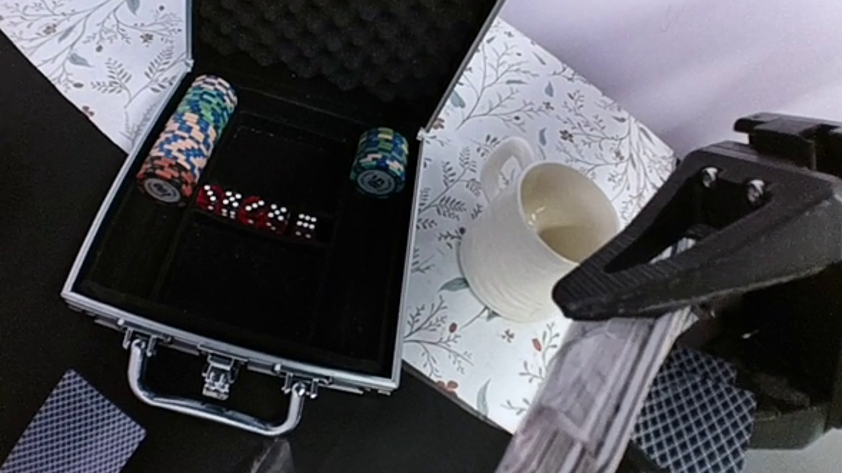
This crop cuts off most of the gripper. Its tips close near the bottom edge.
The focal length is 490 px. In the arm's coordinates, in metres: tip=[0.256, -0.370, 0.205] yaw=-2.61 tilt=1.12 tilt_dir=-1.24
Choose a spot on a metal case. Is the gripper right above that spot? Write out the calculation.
Metal case: at (149, 335)
Going straight down, the gripper lands at: (443, 465)
Offset right in the picture ≈ -0.104 m
Offset up in the picture ≈ 0.070 m
Picture right, in the arm's axes = (cos(yaw), sin(yaw)) = (cos(-2.61), sin(-2.61)) = (-0.862, -0.507)
Picture up, in the arm's axes = (-sin(yaw), cos(yaw)) = (0.507, -0.862)
Move = offset right × picture right + offset up × picture up = -0.104 × (-0.862, -0.507) + 0.070 × (0.507, -0.862) = (0.125, -0.008) m
Goal = tip + move = (0.256, -0.370) + (0.125, -0.008) = (0.381, -0.378) m
Distance to move = √(0.125² + (-0.008)²) = 0.125 m
Lined up (within 0.02 m)? 0.125 ≥ 0.02, so no
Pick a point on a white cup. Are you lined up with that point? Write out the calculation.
White cup: at (521, 252)
Going straight down, the gripper lands at: (443, 465)
Offset right in the picture ≈ 0.108 m
Offset up in the picture ≈ 0.156 m
Picture right, in the arm's axes = (cos(yaw), sin(yaw)) = (cos(-2.61), sin(-2.61)) = (-0.862, -0.507)
Picture up, in the arm's axes = (-sin(yaw), cos(yaw)) = (0.507, -0.862)
Move = offset right × picture right + offset up × picture up = 0.108 × (-0.862, -0.507) + 0.156 × (0.507, -0.862) = (-0.014, -0.189) m
Goal = tip + move = (0.256, -0.370) + (-0.014, -0.189) = (0.242, -0.559) m
Distance to move = √((-0.014)² + (-0.189)²) = 0.190 m
Lined up (within 0.02 m)? 0.190 ≥ 0.02, so no
